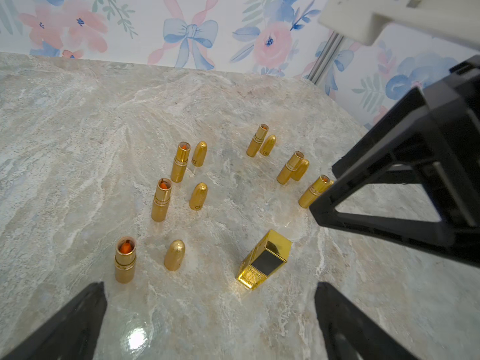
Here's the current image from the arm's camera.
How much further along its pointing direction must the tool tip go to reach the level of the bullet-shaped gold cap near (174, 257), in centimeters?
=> About 10.0 centimeters.
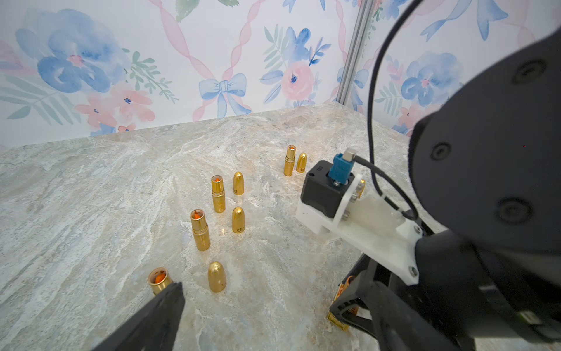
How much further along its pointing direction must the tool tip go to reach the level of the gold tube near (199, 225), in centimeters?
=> About 12.8 centimeters.
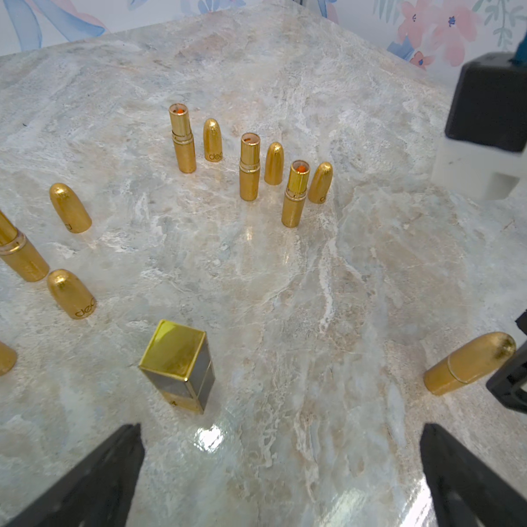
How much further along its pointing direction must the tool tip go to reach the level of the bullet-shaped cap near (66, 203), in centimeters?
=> About 16.6 centimeters.
